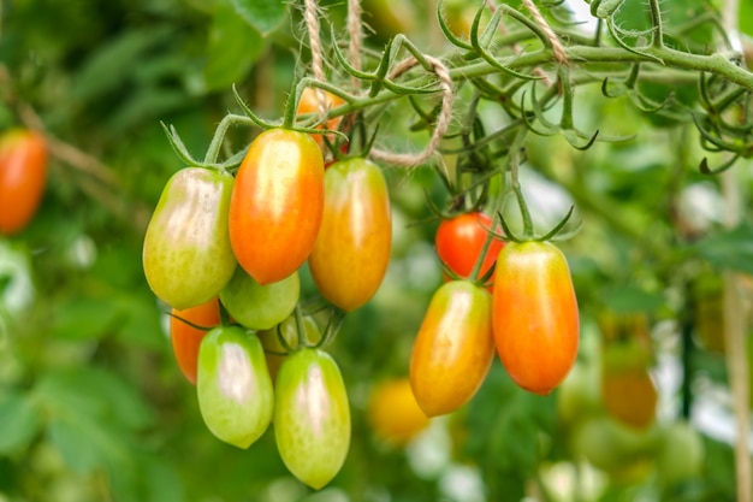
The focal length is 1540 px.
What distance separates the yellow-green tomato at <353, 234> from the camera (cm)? 48.2 centimetres
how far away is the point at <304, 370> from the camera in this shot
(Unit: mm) 476 millimetres
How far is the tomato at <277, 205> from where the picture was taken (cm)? 44.7 centimetres
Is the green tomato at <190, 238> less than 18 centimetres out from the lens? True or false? False
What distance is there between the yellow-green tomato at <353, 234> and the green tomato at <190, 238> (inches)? 2.2 inches
